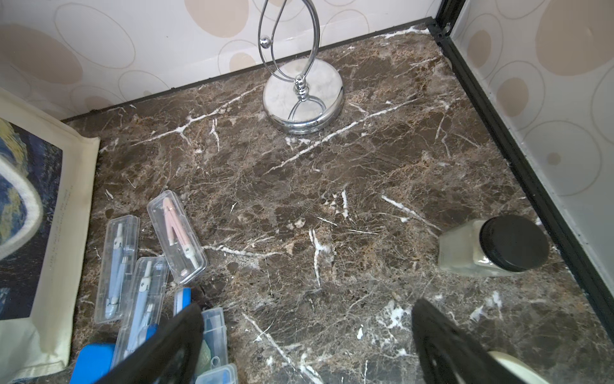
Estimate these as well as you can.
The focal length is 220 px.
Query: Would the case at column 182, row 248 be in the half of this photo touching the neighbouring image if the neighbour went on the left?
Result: yes
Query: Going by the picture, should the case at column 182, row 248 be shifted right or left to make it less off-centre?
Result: right
